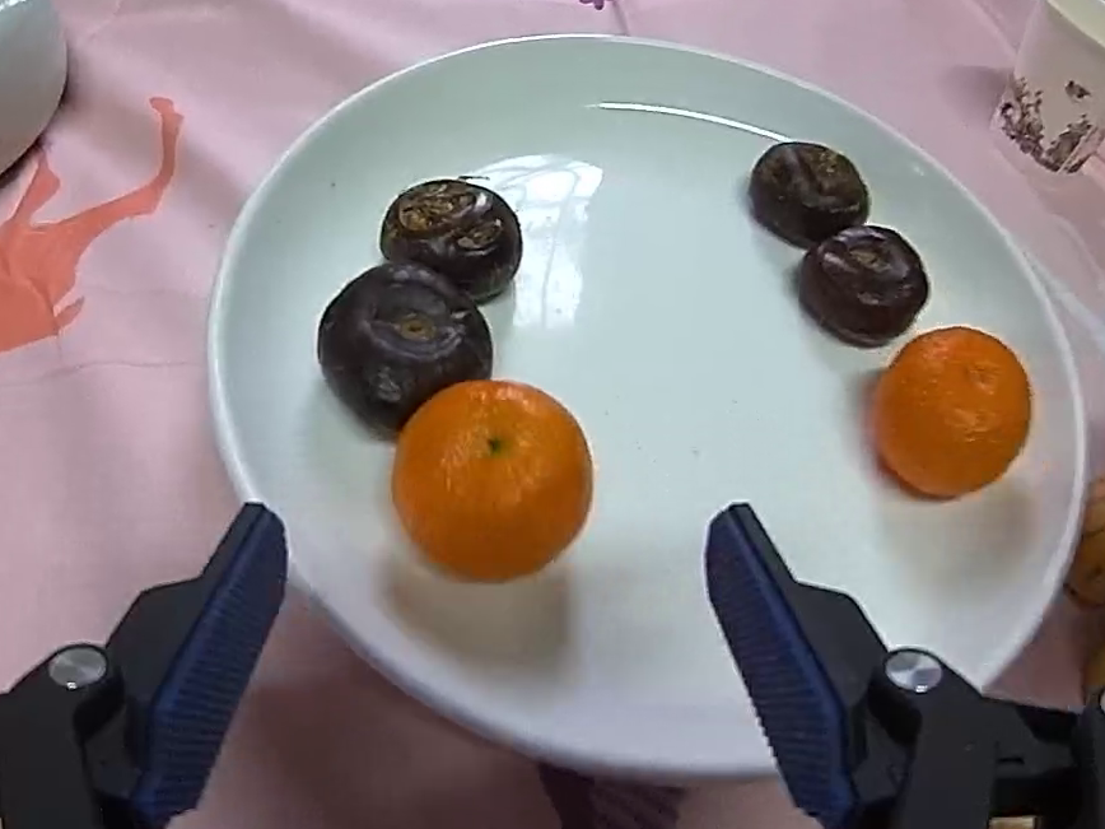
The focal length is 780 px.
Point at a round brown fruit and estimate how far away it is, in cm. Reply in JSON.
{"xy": [461, 231], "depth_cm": 22.2}
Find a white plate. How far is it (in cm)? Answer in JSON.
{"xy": [652, 311], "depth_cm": 23.5}
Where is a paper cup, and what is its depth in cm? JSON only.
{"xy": [1082, 57], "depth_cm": 25.3}
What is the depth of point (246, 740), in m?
0.152
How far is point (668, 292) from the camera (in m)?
0.240
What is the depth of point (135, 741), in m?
0.066
